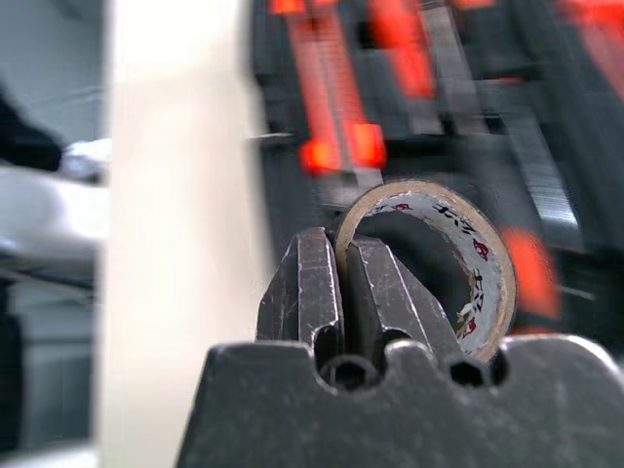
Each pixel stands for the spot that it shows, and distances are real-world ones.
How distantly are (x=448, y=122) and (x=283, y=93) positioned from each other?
0.074 metres

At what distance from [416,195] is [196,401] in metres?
0.088

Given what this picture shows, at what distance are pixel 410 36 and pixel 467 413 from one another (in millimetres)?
186

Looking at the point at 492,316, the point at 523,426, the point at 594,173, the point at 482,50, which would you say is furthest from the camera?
the point at 482,50

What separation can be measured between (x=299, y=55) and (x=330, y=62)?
0.052ft

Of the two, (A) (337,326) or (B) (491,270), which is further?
(B) (491,270)

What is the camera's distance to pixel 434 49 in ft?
0.604

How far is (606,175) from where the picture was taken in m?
0.146

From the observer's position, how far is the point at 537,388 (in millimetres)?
51

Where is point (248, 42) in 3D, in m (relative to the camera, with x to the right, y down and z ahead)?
(-0.029, -0.092, 0.186)

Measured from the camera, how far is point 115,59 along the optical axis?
8.15 inches

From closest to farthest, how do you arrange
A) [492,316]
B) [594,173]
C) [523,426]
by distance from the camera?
[523,426] → [492,316] → [594,173]

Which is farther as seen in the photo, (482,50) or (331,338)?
(482,50)

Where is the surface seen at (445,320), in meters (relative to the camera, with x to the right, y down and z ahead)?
(0.023, 0.014, 0.064)

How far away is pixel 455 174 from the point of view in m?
0.160

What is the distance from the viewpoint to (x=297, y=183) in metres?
0.157

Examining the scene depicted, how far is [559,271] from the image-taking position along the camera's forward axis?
13.9 centimetres

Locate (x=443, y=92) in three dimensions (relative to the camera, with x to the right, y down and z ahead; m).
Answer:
(0.061, -0.063, 0.174)

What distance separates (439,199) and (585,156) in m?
0.080

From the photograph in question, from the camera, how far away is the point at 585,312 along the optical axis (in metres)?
0.133

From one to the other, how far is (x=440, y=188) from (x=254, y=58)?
114mm

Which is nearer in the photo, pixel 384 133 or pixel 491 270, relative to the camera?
pixel 491 270

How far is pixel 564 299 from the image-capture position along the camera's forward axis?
0.133 meters
